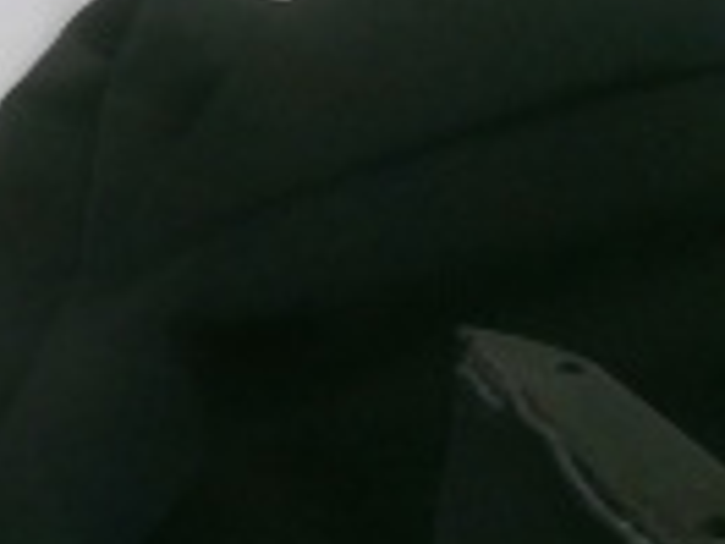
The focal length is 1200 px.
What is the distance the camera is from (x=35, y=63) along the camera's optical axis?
0.18 metres

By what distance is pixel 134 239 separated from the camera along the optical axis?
0.548 feet

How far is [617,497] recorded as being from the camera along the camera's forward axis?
0.265 feet

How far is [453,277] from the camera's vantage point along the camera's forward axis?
7.03 inches

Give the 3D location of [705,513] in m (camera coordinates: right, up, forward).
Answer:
(0.020, -0.015, 0.079)

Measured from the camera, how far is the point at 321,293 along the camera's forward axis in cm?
16.9

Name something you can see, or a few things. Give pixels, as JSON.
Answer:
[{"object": "garment", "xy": [420, 244]}]

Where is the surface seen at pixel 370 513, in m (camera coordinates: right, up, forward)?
(0.001, -0.030, 0.152)

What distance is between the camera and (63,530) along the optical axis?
0.443 feet

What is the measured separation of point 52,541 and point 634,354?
0.09 meters

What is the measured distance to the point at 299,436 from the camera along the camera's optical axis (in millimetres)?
159

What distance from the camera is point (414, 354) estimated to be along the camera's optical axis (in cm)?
17.0
